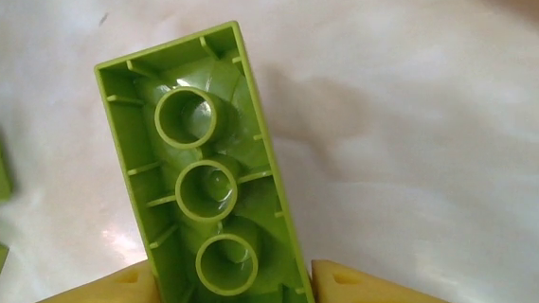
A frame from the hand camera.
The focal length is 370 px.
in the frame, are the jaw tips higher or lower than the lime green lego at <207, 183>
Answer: lower
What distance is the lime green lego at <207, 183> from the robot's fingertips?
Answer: 0.026 metres
